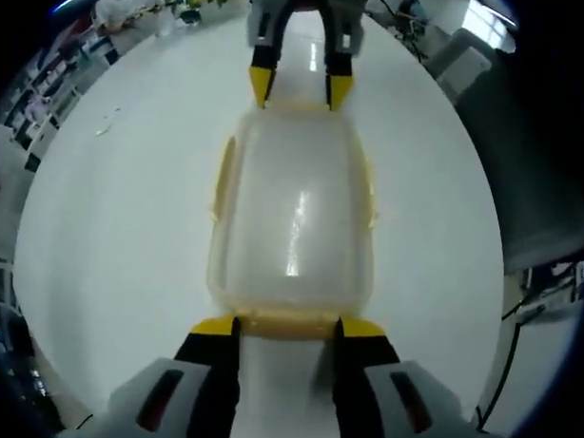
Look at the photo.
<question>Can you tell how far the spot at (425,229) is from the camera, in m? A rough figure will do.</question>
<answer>0.14 m</answer>
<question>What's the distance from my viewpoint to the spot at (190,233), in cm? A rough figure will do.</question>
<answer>14 cm</answer>
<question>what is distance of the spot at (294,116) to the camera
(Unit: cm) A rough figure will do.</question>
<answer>18 cm</answer>
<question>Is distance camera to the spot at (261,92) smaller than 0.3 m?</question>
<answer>Yes</answer>
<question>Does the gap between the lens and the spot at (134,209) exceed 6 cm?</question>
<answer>Yes</answer>
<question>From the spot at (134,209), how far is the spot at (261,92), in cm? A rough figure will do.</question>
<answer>16 cm</answer>
